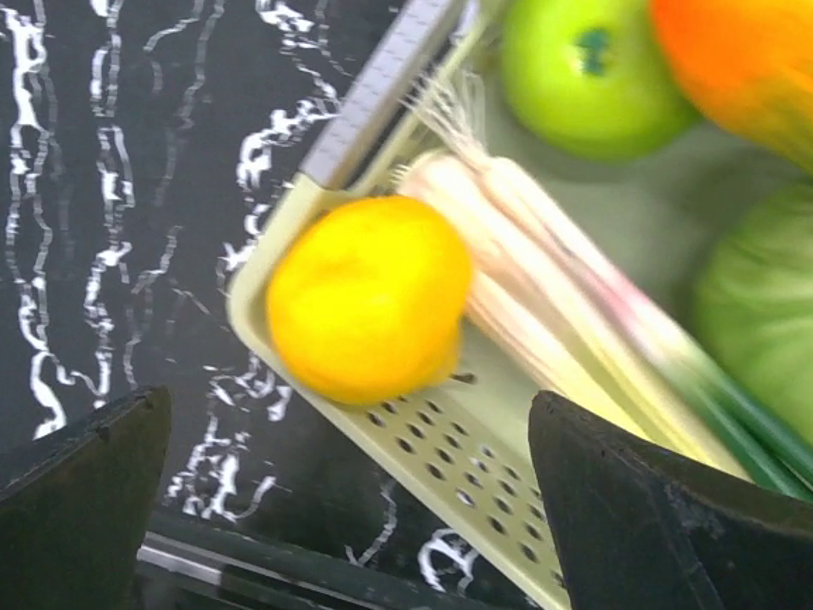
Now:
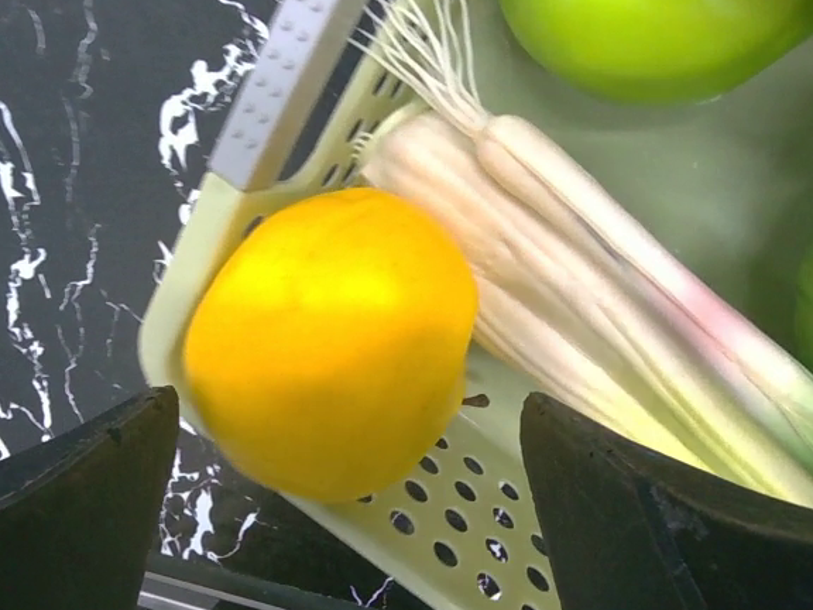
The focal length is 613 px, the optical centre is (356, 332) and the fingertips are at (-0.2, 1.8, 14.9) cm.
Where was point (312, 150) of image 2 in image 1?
[364, 172]
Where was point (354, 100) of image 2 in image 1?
[399, 142]
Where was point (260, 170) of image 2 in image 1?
[335, 176]
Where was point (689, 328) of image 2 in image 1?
[617, 306]
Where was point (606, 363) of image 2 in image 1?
[560, 334]
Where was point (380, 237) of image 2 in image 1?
[413, 226]
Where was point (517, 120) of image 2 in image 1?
[509, 161]
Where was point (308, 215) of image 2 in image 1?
[363, 209]
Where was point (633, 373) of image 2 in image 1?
[578, 342]
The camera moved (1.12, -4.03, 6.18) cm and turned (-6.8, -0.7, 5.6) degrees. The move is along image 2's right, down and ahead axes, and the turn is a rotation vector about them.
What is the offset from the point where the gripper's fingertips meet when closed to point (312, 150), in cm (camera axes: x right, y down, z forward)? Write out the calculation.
Match in image 1: (364, 172)
Lens distortion: small
Corrected for the turn = (364, 172) rotated by (6.8, 0.7, -5.6) degrees = (352, 91)
Parallax in y = 91 - 150 = -59 px
Pixels from centre = 91 - 332 = -241 px
Depth = (focal length * move down - pixels from centre * move ahead) / parallax = (613 * (-4.03) - (-241) * 6.18) / (-59) = (-2470.39 - (-1489.38)) / (-59) = -981.01 / (-59) = 16.6 cm
Right of the camera = (x - centre x) * depth / focal length = (312 - 356) * 16.6 / 613 = -1.2 cm
Down from the camera = (y - centre y) * depth / focal length = (150 - 332) * 16.6 / 613 = -4.9 cm
Offset = (right, down, depth) - fingertips = (-1.2, -4.9, 16.6) - (-0.2, 1.8, 14.9) = (-1.0, -6.7, 1.7) cm
Between the fingers? no
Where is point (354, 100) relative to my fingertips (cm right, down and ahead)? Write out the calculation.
Match in image 1: (399, 142)
Lens distortion: small
Corrected for the turn = (399, 142) rotated by (6.8, 0.7, -5.6) degrees = (385, 55)
Parallax in y = 55 - 100 = -45 px
Pixels from centre = 55 - 332 = -277 px
Depth = (focal length * move down - pixels from centre * move ahead) / parallax = (613 * (-4.03) - (-277) * 6.18) / (-45) = (-2470.39 - (-1711.86)) / (-45) = -758.53 / (-45) = 16.9 cm
Right of the camera = (x - centre x) * depth / focal length = (354 - 356) * 16.9 / 613 = -0.1 cm
Down from the camera = (y - centre y) * depth / focal length = (100 - 332) * 16.9 / 613 = -6.4 cm
Offset = (right, down, depth) - fingertips = (-0.1, -6.4, 16.9) - (-0.2, 1.8, 14.9) = (0.1, -8.2, 2.0) cm
Between the fingers? no
